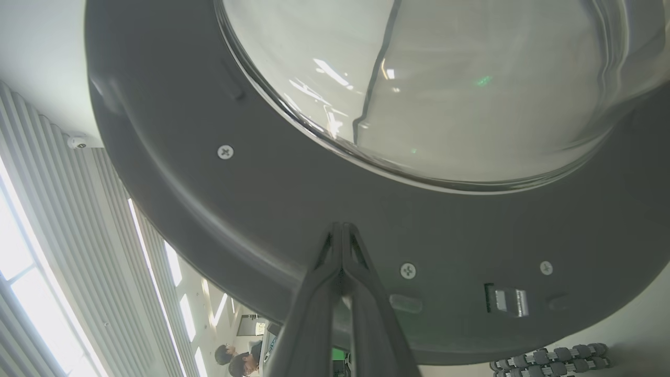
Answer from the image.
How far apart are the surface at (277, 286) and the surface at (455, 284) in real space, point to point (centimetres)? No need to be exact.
Straight-line distance, the surface at (277, 286) to the surface at (455, 284): 8 cm.
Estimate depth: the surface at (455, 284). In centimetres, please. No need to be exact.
The scene depth at the surface at (455, 284) is 11 cm.
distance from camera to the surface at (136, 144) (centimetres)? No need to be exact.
In camera coordinates, the surface at (136, 144) has a depth of 11 cm.
